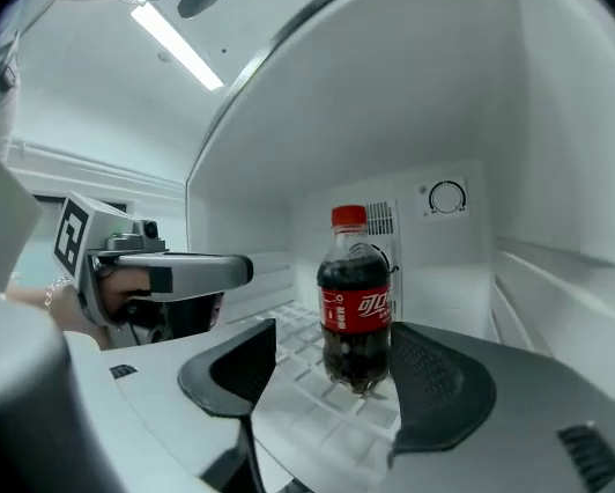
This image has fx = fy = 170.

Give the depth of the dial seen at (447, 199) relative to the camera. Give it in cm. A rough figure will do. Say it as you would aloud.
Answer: Seventeen centimetres
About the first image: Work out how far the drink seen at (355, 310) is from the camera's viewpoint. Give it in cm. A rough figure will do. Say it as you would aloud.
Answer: Eight centimetres
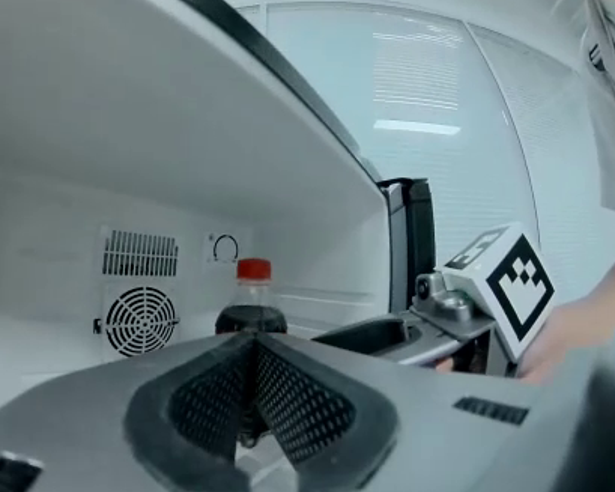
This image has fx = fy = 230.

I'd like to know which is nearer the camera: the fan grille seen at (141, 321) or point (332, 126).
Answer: Point (332, 126)
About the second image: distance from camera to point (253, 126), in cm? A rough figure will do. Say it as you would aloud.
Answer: Twelve centimetres
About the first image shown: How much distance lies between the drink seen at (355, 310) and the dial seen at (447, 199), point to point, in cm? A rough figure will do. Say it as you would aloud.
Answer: Twenty centimetres
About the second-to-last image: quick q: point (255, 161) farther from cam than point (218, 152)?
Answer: Yep
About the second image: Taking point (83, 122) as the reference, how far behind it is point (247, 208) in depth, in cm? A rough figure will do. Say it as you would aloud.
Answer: Twenty centimetres
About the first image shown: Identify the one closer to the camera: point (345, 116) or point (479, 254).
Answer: Point (345, 116)
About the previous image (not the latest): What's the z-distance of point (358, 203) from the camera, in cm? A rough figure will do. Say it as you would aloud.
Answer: Twenty-seven centimetres
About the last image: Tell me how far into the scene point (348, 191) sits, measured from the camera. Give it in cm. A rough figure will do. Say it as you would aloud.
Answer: Twenty-four centimetres
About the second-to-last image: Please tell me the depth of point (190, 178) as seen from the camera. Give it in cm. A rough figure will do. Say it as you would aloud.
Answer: Twenty-two centimetres
